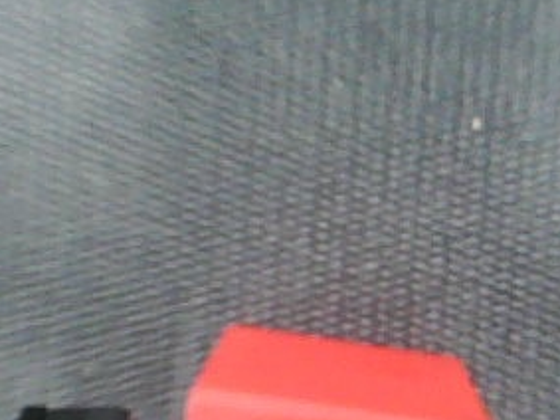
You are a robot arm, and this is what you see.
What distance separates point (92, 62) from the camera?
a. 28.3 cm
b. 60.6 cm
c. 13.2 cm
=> c
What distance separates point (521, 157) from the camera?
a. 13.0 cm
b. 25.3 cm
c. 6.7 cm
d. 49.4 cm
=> a
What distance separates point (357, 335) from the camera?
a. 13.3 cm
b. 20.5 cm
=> a
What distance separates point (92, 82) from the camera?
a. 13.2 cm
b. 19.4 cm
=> a
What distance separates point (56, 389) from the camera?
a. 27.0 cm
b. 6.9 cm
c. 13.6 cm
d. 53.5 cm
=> c
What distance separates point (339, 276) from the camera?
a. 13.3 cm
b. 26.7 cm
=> a
